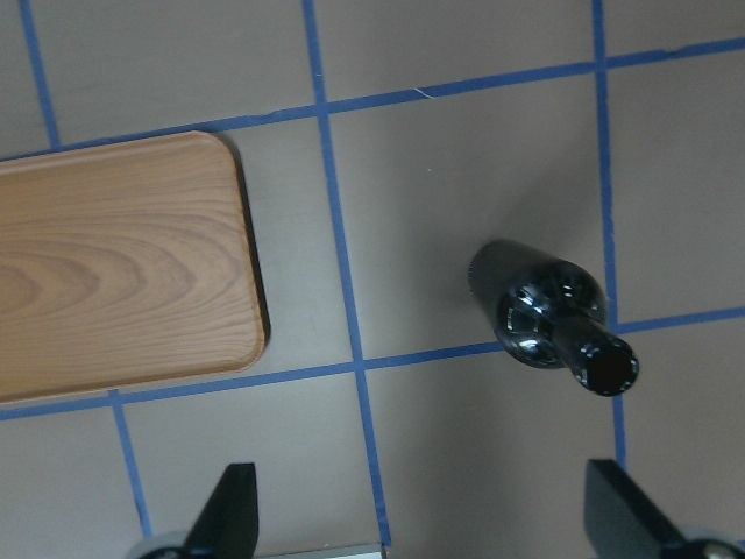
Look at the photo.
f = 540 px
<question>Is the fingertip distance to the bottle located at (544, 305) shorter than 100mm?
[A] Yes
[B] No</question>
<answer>B</answer>
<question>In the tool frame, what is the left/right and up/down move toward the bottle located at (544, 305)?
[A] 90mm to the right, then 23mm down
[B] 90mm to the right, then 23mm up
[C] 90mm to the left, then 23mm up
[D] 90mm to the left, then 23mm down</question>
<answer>B</answer>
